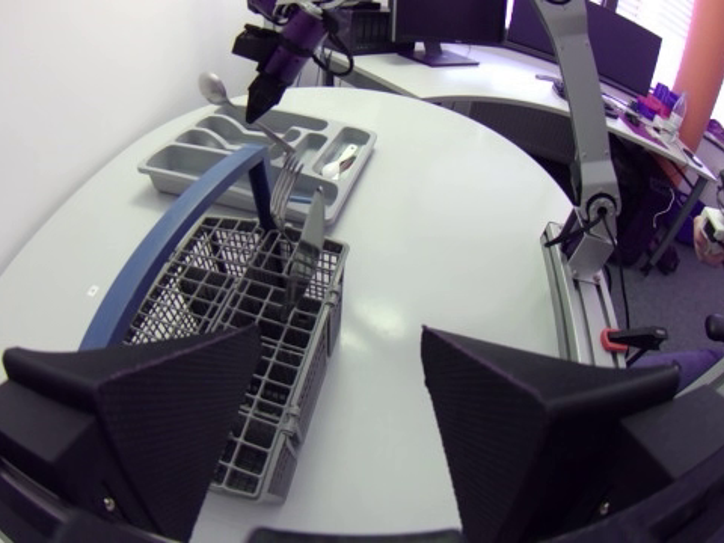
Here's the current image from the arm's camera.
(1) Work out which of the spot at (208, 353) and the spot at (308, 186) is closer to the camera.
Solution: the spot at (208, 353)
(2) Camera-to-spot at (507, 401) range (millimetres)?
Solution: 54 mm
(3) Which is the closer of the two, the spot at (525, 115) or the spot at (539, 279)?
Solution: the spot at (539, 279)
(4) Distance of the spot at (516, 121) from the lens (millimetres)?
Solution: 2058 mm
(5) If you stretched a string from the spot at (513, 134) straight to the spot at (208, 353), how long would it be (millimetres)?
Solution: 2546 mm
(6) What's the distance between the spot at (539, 279) and the spot at (308, 186) (millimetres)?
Solution: 374 mm
(7) What's the depth of the spot at (513, 134) in this frame (millimetres)?
Solution: 2135 mm
